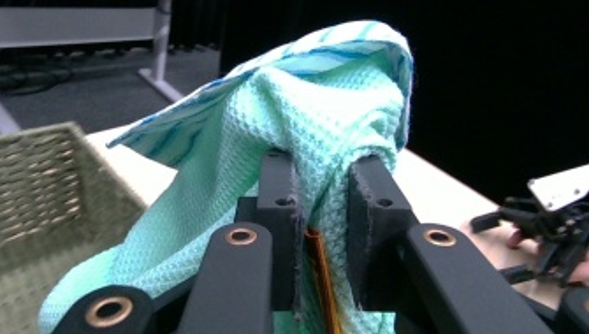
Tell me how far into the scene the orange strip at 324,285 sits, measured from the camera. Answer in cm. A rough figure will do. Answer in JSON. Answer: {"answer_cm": 9}
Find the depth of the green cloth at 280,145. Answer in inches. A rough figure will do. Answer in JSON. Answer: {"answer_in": 4}
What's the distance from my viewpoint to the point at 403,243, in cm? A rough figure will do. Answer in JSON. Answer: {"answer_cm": 8}
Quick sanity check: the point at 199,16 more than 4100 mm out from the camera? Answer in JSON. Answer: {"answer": false}
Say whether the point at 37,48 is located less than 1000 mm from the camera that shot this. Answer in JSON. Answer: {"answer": false}
